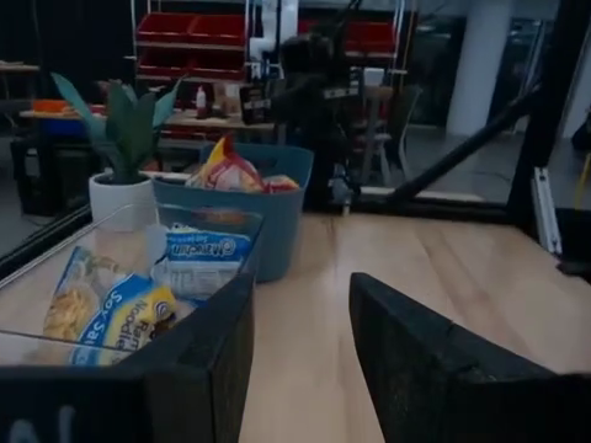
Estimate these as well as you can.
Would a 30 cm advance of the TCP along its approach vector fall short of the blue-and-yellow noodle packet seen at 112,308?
no

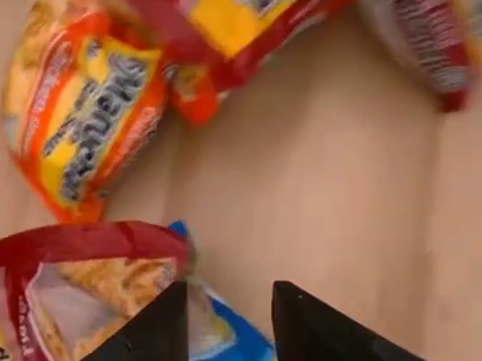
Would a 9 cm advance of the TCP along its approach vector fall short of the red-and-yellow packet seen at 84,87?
yes

